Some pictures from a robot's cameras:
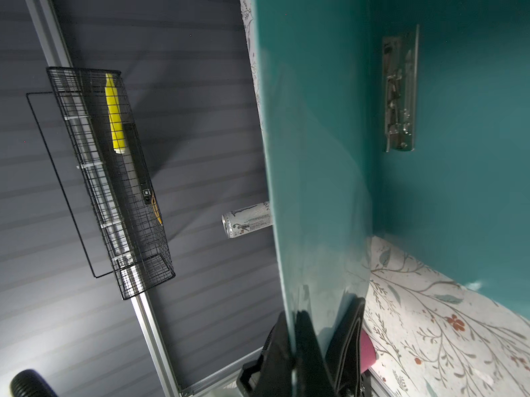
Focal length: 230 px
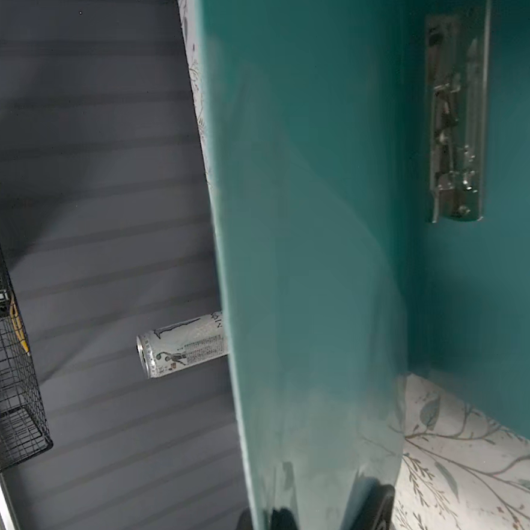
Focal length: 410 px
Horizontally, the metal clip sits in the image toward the right.
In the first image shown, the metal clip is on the right.
